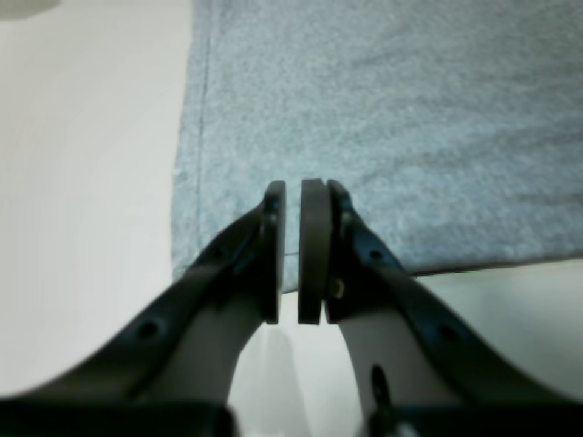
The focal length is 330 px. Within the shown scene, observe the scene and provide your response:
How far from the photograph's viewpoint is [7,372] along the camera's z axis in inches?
6.86

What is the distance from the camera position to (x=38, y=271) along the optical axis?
20.3cm

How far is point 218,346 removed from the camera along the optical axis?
0.255ft

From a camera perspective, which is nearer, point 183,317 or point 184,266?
point 183,317

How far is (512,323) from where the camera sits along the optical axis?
164 millimetres

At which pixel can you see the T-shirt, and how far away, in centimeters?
[427, 122], 24.0 centimeters

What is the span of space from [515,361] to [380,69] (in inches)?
9.13

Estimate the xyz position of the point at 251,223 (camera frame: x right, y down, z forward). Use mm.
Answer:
(-12, 1, 99)

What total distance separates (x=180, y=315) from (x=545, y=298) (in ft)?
0.624

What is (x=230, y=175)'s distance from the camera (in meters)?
0.229

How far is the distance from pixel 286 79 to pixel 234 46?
0.071 meters

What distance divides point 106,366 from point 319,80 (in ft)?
0.867

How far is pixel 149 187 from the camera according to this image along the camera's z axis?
0.751 feet

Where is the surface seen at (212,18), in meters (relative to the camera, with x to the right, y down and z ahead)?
(-0.079, -0.200, 0.334)

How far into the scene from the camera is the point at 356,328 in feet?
0.291

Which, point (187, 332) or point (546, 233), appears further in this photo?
point (546, 233)

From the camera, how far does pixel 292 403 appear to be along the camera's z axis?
15.5cm

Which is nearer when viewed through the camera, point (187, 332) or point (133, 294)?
point (187, 332)
